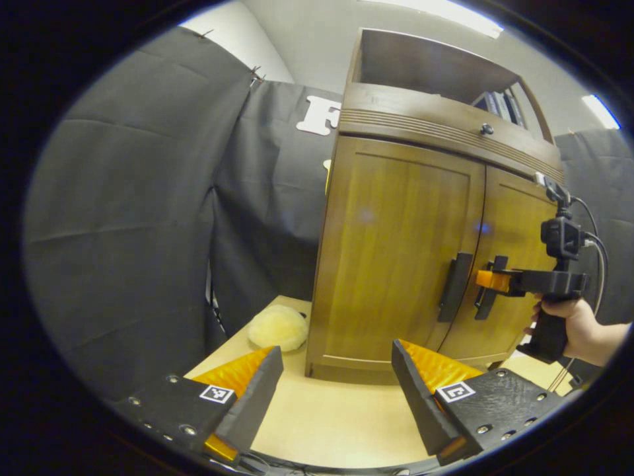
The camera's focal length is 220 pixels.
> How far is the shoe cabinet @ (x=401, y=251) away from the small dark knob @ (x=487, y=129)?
Close to 25.4 centimeters.
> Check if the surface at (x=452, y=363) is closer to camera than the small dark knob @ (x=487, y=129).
Yes
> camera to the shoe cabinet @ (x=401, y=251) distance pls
25.0 centimeters from the camera.
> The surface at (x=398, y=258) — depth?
About 25.2 centimeters.
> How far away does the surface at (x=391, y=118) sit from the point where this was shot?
Somewhere near 22.8 centimeters.
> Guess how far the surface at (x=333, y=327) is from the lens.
It's 28.4 centimeters away.
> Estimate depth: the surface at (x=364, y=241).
Depth: 25.5 centimeters.
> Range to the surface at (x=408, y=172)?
23.3 centimeters or so.
